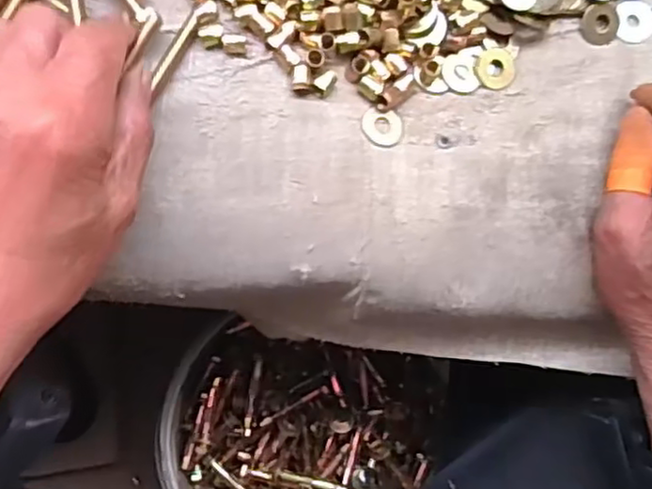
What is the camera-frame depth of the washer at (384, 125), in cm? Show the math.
Opposite edges: (360, 127), (403, 127)
Physical size across the line of sight ≈ 2.1 cm
Size in pixels = 403 - 360 = 43 px
Focal length ≈ 670 px
Depth = focal length × physical size / size in pixels = 670 × 2.1 / 43 = 32.7 cm
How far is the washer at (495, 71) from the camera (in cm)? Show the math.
Opposite edges: (495, 47), (495, 90)
Physical size across the line of sight ≈ 2.2 cm
Size in pixels = 90 - 47 = 43 px
Depth = focal length × physical size / size in pixels = 670 × 2.2 / 43 = 34.3 cm
